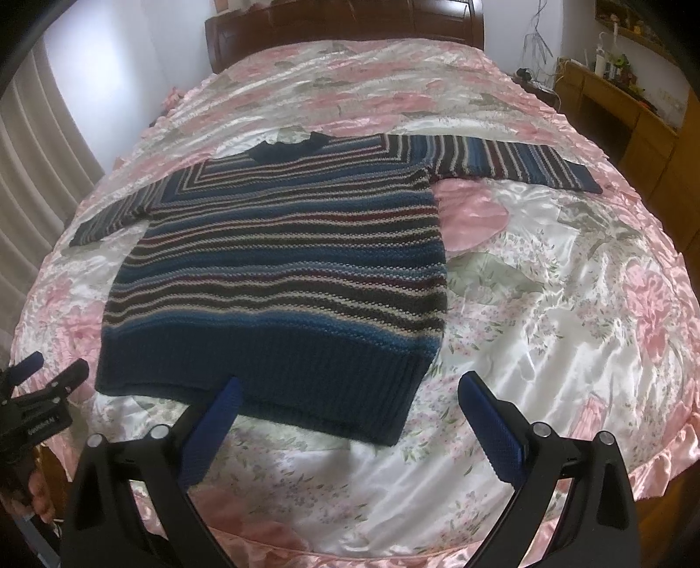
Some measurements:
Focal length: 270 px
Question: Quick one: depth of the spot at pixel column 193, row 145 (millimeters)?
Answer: About 600 mm.

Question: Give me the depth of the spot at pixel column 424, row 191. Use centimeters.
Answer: It's about 35.0 cm away.

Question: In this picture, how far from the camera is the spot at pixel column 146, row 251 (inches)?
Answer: Estimated at 14.0 in.

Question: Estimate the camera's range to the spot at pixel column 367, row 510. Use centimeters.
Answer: Somewhere near 17.1 cm.

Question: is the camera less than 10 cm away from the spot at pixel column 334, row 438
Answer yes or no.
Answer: No.

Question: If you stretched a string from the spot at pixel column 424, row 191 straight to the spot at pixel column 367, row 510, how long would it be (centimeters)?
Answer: Approximately 38.5 cm.

